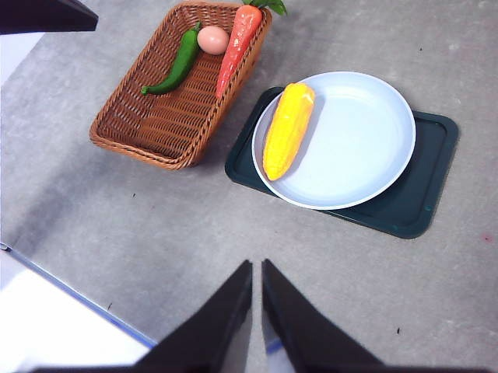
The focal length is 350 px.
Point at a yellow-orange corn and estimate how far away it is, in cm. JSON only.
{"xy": [288, 129], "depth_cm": 43.6}
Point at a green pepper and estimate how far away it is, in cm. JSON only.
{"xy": [177, 64], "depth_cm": 56.1}
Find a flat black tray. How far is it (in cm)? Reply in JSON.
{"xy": [420, 210], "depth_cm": 38.8}
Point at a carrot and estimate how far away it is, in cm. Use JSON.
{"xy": [237, 43], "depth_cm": 50.4}
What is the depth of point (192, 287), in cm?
43.3
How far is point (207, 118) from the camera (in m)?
0.45
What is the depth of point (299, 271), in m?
0.40
